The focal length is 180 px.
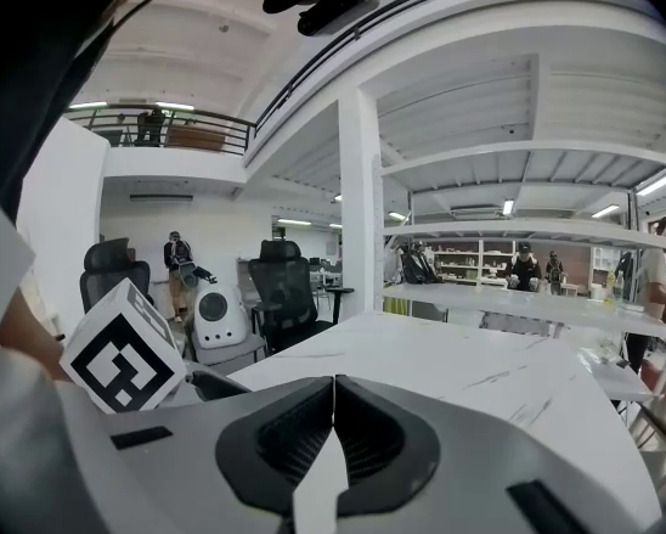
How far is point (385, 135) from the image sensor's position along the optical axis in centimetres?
209.0

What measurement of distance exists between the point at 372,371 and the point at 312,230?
200.61 inches

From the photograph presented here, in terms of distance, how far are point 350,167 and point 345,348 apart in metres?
1.25

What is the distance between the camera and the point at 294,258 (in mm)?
1489

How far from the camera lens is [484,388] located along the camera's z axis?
0.22 meters

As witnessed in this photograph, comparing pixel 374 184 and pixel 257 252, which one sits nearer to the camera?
pixel 374 184

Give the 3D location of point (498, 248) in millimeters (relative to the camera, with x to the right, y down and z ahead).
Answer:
(4110, -550, 3684)

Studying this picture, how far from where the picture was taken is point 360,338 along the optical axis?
459 mm

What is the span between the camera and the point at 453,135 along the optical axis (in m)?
1.85

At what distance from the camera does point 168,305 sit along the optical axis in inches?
111.01

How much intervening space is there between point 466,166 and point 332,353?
1290mm

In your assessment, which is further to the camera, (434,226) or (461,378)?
(434,226)

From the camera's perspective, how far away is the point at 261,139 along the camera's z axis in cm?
212.7

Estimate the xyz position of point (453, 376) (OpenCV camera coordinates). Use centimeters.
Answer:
(22.5, 19.8, 26.9)

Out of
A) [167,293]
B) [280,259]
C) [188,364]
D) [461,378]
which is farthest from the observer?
[167,293]

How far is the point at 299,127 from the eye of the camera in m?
1.67

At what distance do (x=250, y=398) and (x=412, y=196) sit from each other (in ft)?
5.96
